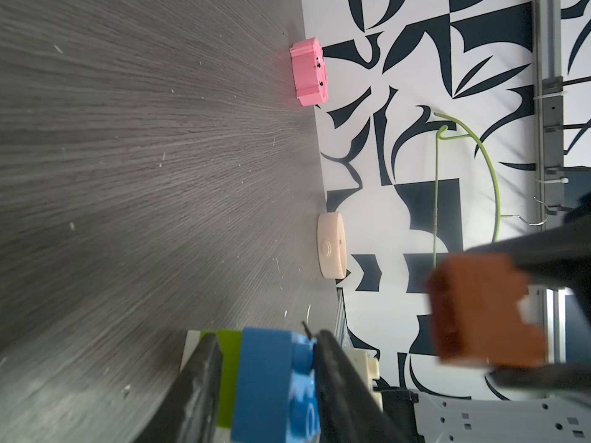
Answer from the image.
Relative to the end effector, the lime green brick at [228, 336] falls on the left.
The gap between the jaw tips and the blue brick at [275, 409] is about 1.8 cm.
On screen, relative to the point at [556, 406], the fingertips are higher.
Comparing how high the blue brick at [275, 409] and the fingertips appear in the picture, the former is lower.
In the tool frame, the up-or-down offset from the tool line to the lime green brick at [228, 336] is 0.4 cm up.
